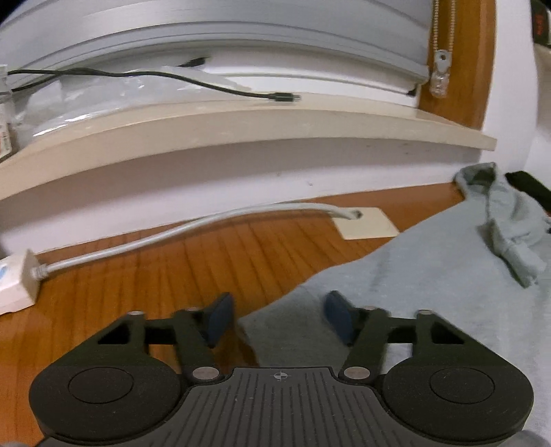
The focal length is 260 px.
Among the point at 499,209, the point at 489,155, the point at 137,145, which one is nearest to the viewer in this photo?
the point at 137,145

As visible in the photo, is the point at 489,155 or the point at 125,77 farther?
the point at 489,155

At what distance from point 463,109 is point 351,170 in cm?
26.0

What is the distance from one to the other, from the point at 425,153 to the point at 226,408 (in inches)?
15.79

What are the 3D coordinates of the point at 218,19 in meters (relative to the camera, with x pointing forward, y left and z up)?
(0.195, 0.065, 0.229)

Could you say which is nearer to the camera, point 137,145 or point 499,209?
point 137,145

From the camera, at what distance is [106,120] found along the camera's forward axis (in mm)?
157

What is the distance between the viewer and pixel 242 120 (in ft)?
0.572

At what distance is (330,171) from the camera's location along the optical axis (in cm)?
28.5

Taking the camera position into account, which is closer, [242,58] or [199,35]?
[199,35]

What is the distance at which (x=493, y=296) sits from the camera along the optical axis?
16.9 cm

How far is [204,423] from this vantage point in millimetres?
42

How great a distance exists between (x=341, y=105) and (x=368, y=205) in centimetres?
12.3

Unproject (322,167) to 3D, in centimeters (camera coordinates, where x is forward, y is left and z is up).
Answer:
(27.7, -4.7, 7.5)

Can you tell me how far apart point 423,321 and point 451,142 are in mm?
315

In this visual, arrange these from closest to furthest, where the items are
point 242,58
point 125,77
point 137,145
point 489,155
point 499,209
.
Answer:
point 137,145 → point 125,77 → point 242,58 → point 499,209 → point 489,155

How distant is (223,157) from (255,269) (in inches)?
4.22

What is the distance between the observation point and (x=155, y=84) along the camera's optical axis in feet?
0.623

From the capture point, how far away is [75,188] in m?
0.178

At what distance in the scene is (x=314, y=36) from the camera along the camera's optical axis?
24.4 cm

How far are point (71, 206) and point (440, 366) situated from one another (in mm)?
282

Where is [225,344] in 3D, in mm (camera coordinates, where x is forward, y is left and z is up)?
(141, 32, -65)

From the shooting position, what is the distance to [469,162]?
39.5 cm
